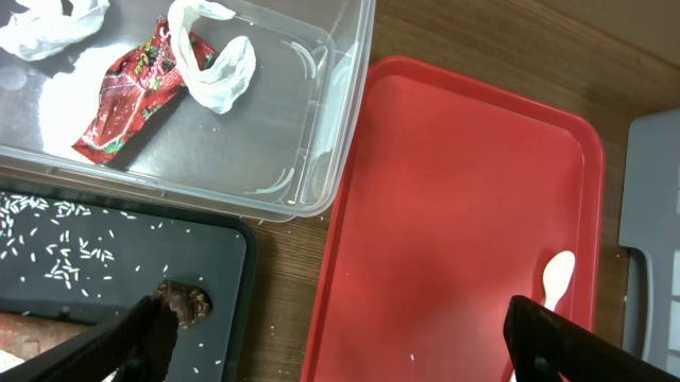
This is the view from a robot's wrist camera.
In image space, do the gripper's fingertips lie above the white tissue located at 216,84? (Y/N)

N

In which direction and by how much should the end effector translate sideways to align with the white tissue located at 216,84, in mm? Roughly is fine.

left 100mm

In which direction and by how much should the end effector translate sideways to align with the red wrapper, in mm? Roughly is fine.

left 157mm

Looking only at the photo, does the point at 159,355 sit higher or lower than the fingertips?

lower

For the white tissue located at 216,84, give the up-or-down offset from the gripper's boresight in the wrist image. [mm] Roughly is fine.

up 28mm

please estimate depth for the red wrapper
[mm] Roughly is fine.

272mm

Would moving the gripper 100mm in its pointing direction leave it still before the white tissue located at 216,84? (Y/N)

Y

